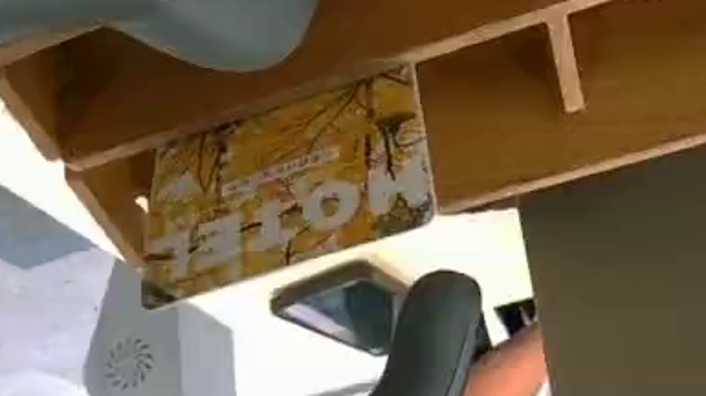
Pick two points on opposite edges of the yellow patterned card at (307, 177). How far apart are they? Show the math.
True span ≈ 5.5 cm
Edges: (148, 226), (427, 141)
Span in pixels = √((427 - 148)² + (226 - 141)²) = 292 px
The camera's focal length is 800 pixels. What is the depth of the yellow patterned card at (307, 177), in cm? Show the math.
Depth = focal length · true span / span in pixels = 800 · 5.5 / 292 = 15.1 cm
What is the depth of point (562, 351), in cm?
26.8
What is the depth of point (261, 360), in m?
3.20
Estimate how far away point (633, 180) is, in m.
0.31
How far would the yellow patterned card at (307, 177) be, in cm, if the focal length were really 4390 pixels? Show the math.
Depth = focal length · true span / span in pixels = 4390 · 5.5 / 292 = 82.7 cm
